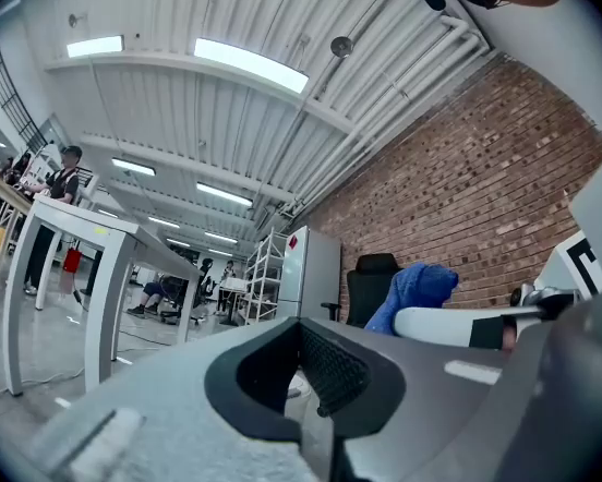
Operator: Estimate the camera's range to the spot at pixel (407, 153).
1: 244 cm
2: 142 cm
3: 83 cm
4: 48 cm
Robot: 2
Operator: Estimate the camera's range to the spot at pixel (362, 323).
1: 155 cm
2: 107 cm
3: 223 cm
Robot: 2
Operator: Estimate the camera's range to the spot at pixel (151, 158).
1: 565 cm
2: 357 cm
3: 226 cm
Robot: 3
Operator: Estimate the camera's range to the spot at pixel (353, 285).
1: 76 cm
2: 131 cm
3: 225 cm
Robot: 2
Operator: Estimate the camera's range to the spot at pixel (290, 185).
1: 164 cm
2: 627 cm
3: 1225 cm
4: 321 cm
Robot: 4
